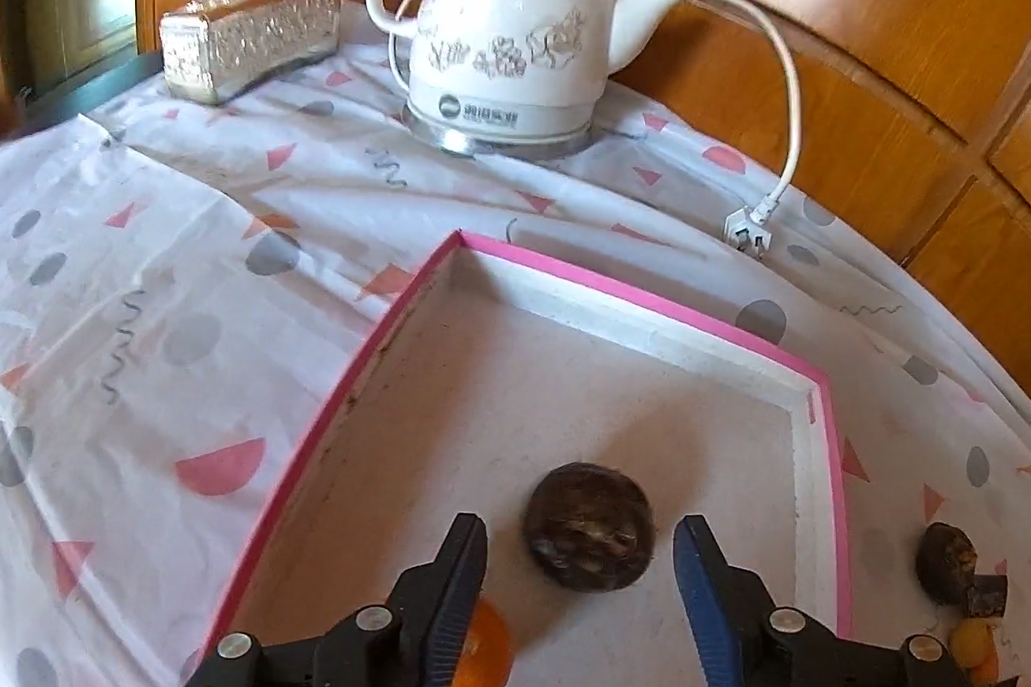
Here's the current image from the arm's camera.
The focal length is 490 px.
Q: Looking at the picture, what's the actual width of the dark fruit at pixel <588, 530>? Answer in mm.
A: About 41 millimetres.
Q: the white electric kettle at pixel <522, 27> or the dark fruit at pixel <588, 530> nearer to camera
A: The dark fruit.
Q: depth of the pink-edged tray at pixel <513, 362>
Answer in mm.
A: About 204 millimetres.
